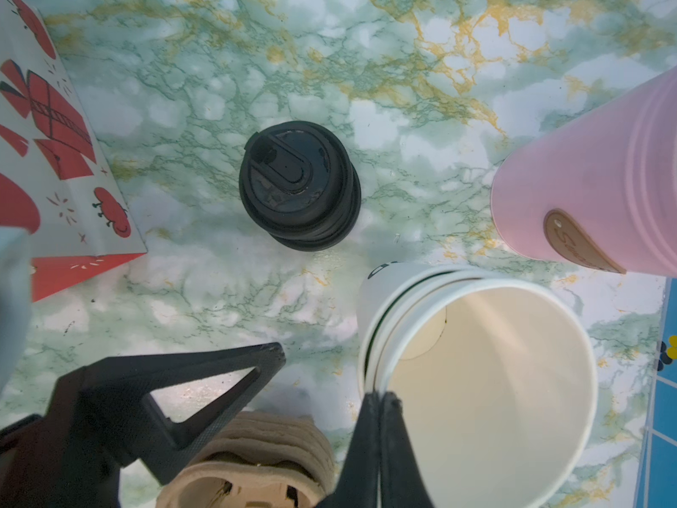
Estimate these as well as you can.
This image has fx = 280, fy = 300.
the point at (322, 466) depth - 203 mm.
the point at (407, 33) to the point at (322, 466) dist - 336 mm.
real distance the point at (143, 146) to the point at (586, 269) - 419 mm.
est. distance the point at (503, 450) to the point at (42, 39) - 409 mm.
